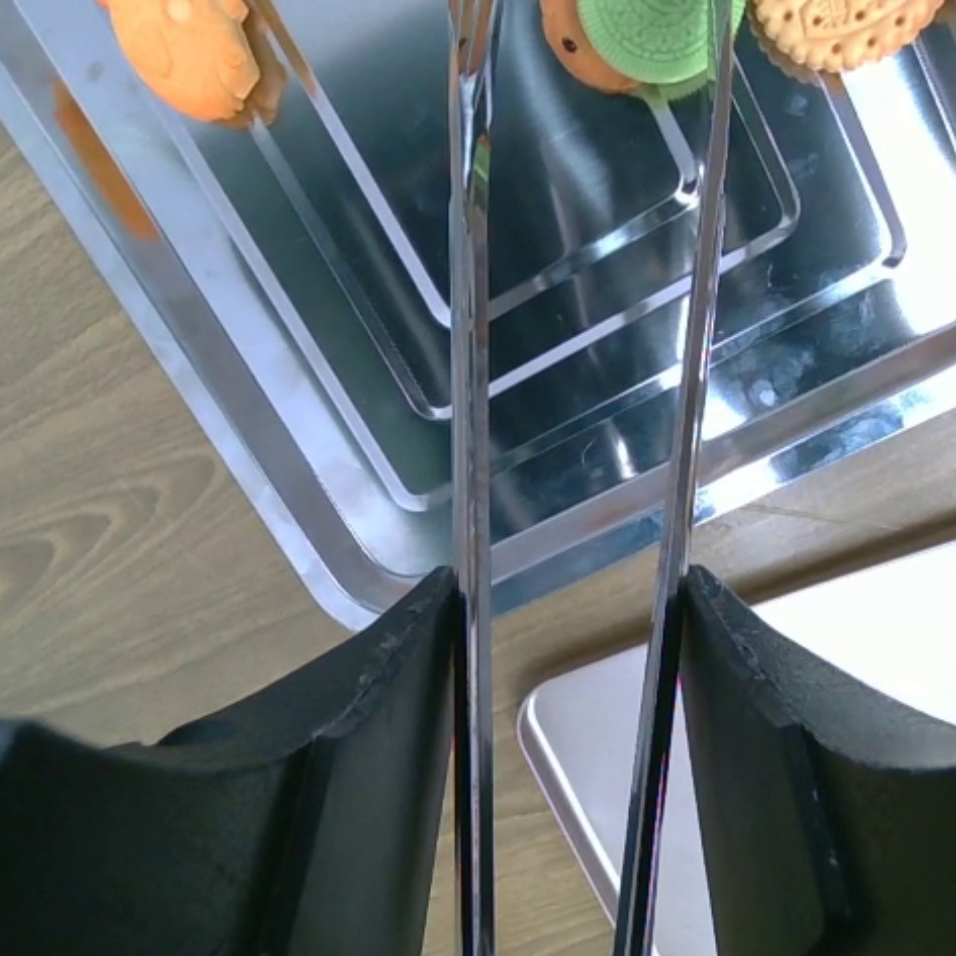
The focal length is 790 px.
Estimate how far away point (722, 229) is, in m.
0.231
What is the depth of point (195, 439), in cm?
27.2
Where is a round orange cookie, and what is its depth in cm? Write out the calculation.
Pixel: (188, 45)
Opposite edges: (130, 60), (255, 60)
Size in pixels = 255 - 130 = 125 px
Actual size ≈ 3.3 cm
Distance from the camera = focal length · actual size / size in pixels = 790 · 3.3 / 125 = 20.9 cm
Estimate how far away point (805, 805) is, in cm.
6.7
